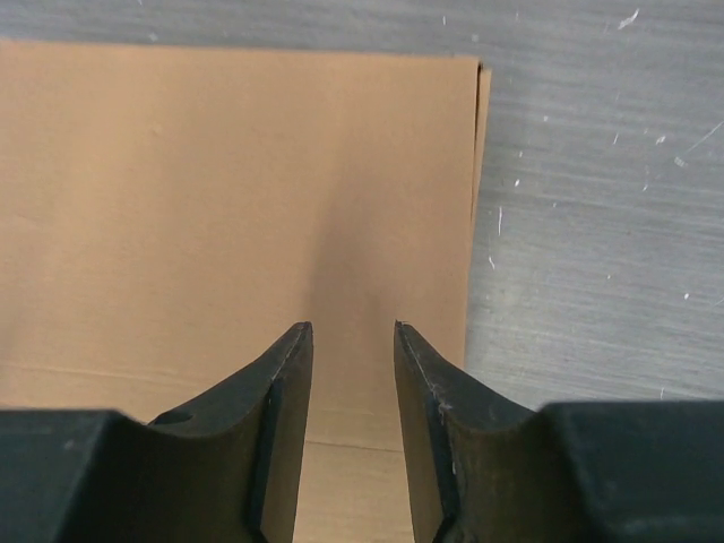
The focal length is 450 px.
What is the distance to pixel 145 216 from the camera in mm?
218

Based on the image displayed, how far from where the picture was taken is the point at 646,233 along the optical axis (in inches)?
10.61

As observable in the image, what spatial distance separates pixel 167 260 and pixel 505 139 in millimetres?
206

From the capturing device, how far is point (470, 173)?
0.689ft

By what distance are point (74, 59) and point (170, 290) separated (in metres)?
0.132

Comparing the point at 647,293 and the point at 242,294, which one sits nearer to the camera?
the point at 242,294

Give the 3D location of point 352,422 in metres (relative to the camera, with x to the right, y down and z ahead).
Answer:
(-0.002, 0.064, 0.196)

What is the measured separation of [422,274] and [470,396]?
125 millimetres

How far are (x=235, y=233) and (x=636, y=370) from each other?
256mm

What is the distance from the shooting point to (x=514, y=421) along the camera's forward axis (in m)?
0.070

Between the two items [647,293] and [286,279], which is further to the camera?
[647,293]

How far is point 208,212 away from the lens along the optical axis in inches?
8.49

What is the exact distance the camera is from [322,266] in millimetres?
209

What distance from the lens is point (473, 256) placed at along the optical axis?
0.280 metres

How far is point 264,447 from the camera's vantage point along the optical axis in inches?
2.89

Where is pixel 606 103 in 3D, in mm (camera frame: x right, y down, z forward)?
(151, -104, 264)

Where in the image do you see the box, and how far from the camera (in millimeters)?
(227, 204), 215 millimeters
